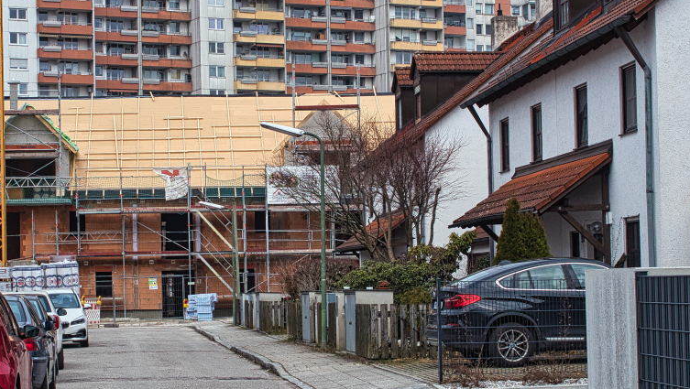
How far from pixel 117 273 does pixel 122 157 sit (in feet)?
21.9

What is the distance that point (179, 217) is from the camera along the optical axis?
58.2 meters

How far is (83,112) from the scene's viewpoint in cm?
6178

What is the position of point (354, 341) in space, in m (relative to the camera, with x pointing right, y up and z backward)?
(0.17, -2.76, -19.93)

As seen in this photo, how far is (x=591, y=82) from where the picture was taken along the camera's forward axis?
21895 mm

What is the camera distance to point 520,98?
2625 centimetres

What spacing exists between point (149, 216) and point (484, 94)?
33716mm

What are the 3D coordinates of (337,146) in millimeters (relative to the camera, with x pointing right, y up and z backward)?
(-230, 1467, -32923)

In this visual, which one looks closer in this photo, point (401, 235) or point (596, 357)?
point (596, 357)

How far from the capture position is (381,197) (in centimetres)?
3106

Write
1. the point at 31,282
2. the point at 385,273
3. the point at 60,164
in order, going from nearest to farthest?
the point at 385,273
the point at 31,282
the point at 60,164

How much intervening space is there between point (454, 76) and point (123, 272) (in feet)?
87.4

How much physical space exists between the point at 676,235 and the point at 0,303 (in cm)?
1179

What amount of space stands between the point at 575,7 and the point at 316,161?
45.8 feet

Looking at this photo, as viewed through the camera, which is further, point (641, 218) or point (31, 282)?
point (31, 282)

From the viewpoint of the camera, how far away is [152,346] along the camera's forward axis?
2939cm

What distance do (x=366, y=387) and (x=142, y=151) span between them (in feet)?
151

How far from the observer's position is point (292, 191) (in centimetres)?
3959

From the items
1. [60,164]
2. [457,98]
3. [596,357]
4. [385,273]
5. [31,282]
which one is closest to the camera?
[596,357]

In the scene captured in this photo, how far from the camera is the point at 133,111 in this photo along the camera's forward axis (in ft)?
204

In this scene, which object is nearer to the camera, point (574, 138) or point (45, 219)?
point (574, 138)

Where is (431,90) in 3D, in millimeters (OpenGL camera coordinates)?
(2873, 3494, -35995)

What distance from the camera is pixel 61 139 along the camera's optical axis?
55752 millimetres
